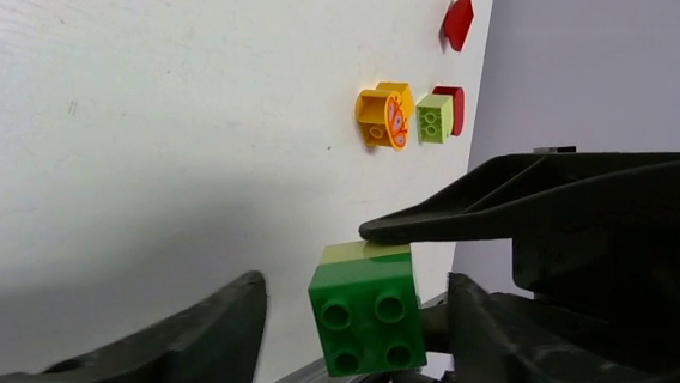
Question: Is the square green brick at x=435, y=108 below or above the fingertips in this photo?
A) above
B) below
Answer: A) above

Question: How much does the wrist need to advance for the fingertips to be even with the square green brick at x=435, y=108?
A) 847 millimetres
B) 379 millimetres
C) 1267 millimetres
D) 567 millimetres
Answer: B) 379 millimetres

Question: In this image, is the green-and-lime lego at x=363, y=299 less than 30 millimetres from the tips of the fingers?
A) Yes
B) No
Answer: A) Yes

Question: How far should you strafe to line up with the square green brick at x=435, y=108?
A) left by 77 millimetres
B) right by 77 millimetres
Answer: B) right by 77 millimetres

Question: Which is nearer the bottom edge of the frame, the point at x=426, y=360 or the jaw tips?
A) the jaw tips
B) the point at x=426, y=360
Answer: B) the point at x=426, y=360

